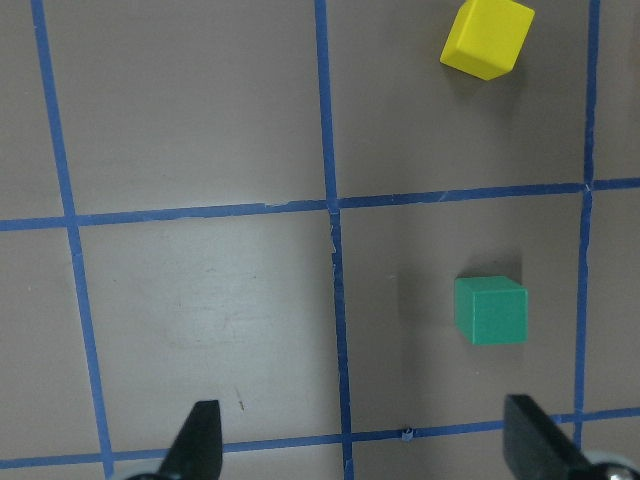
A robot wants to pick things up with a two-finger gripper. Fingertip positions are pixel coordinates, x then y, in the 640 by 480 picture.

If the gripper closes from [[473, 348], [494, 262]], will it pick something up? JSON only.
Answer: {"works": true}

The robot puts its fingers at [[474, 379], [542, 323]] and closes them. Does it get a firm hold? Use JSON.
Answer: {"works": false, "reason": "slips"}

